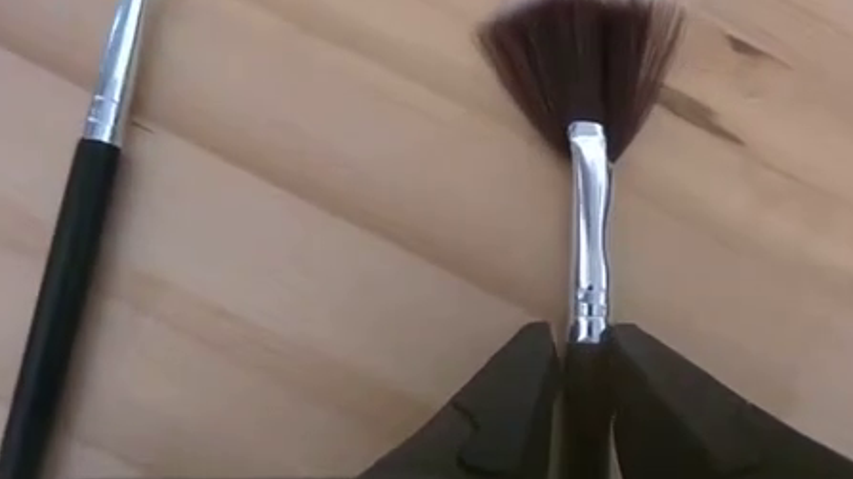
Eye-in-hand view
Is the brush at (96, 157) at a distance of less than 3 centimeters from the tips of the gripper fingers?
no
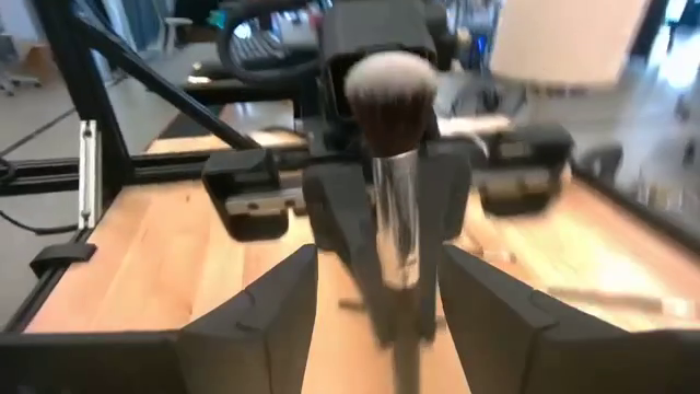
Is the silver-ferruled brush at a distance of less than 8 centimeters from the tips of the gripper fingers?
yes
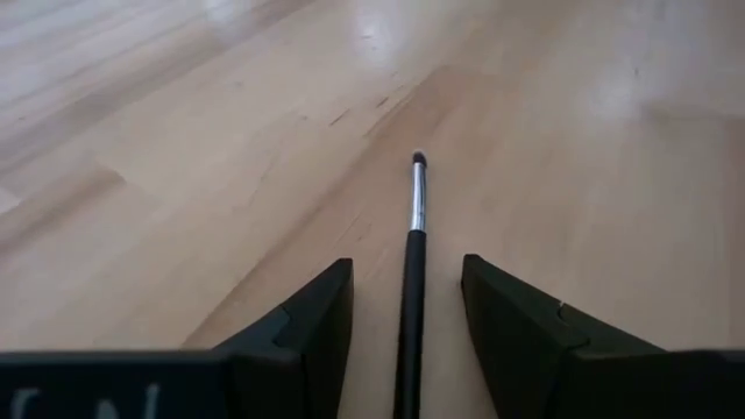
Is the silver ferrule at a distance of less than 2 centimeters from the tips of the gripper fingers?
no
